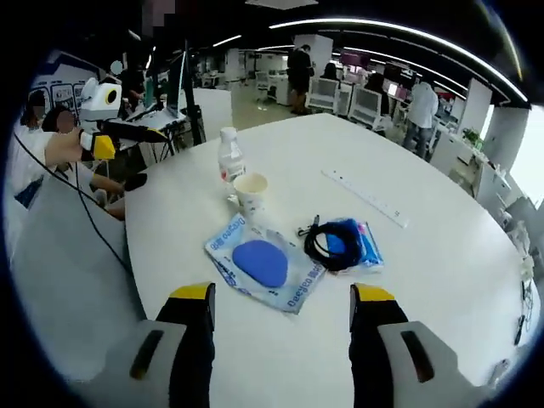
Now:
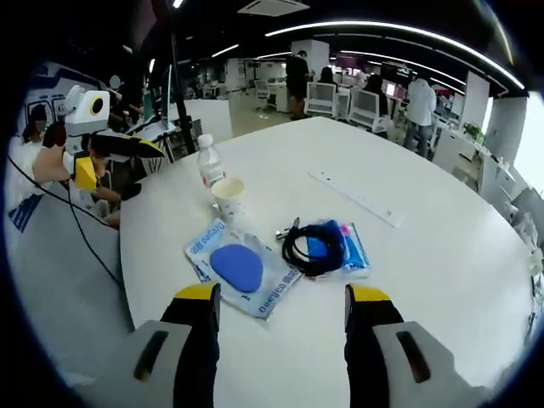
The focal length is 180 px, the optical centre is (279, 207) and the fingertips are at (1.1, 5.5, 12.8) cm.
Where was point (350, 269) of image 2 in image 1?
[368, 265]
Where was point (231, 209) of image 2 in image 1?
[254, 205]
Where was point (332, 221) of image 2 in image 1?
[351, 220]
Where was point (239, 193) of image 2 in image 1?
[263, 189]
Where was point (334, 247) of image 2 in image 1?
[351, 244]
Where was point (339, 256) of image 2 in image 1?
[356, 253]
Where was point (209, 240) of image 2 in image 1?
[230, 236]
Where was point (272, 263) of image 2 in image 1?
[296, 259]
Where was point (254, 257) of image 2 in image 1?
[278, 252]
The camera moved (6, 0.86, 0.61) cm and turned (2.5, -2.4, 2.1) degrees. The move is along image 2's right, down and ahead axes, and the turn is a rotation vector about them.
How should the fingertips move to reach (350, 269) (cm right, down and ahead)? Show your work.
In image 1: (368, 265)
Lens distortion: too large to triangulate
Estimated depth ≈ 27.8 cm
Right of the camera ≈ 12.0 cm
Down from the camera ≈ 10.7 cm
Offset = (right, down, depth) − fingertips = (12.0, 10.7, 27.8) − (1.1, 5.5, 12.8) = (10.9, 5.2, 15.0) cm
Is that point where the fingertips would close? no
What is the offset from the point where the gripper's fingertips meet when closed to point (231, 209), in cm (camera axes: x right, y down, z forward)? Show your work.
In image 1: (254, 205)
Lens distortion: small
With the camera's turn undone = (254, 205) rotated by (-2.5, 2.4, -2.1) degrees = (262, 214)
Disparity in x = 262 − 231 = 31 px
Pixels from centre = 262 − 279 = -17 px
Depth = (focal length × move right − pixels from centre × move ahead) / disparity = (180 × 6 − (-17) × 0.61) / 31 = (1080 − (-10.37)) / 31 = 1090.37 / 31 = 35.2 cm
Right of the camera ≈ -9.7 cm
Down from the camera ≈ 0.4 cm
Offset = (right, down, depth) − fingertips = (-9.7, 0.4, 35.2) − (1.1, 5.5, 12.8) = (-10.8, -5.1, 22.4) cm
Is that point where the fingertips would close? no
